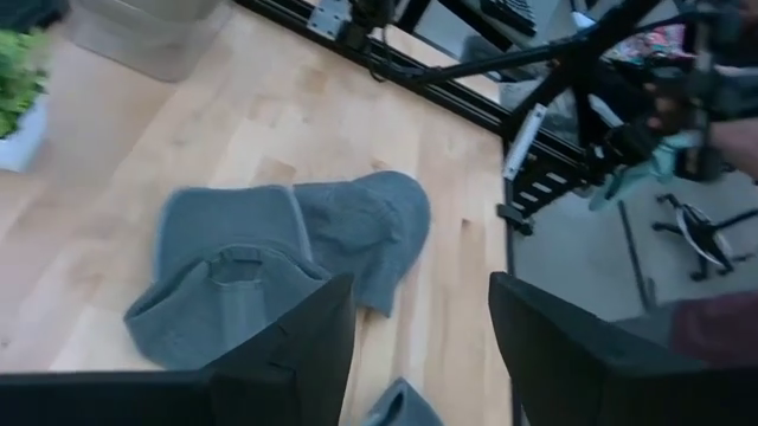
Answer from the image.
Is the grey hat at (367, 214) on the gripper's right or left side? left
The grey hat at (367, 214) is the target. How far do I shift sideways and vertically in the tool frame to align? left: 1.2 in, then down: 4.5 in
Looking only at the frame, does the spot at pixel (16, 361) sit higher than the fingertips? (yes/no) no
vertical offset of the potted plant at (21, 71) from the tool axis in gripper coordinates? up: 2.4 in
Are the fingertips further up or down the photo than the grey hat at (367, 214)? down
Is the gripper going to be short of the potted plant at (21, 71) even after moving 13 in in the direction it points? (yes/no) no
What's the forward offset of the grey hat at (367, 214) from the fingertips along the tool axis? ~15.0 in
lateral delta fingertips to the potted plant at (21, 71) left: 12.3 in
